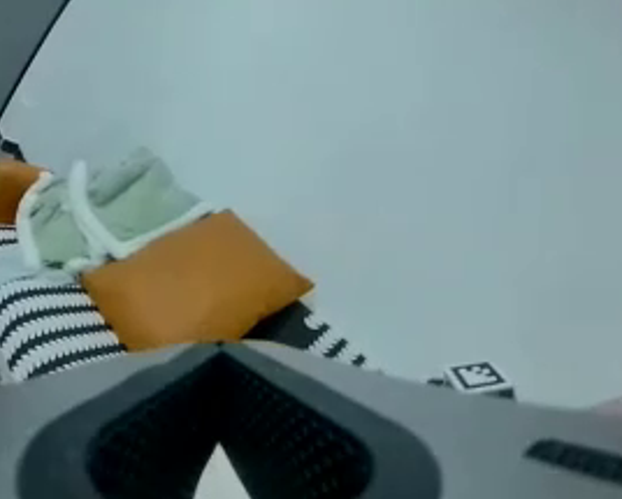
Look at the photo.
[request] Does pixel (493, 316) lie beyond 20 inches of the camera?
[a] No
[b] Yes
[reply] b
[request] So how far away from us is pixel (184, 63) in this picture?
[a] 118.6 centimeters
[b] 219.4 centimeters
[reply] a
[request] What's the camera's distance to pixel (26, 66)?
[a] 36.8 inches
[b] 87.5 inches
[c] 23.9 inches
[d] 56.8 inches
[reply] c
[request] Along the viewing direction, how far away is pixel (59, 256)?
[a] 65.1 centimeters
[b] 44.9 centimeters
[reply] a
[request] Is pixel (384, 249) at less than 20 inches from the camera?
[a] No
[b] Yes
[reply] a
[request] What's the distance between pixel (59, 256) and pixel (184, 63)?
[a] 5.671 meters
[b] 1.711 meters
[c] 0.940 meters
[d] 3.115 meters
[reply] c
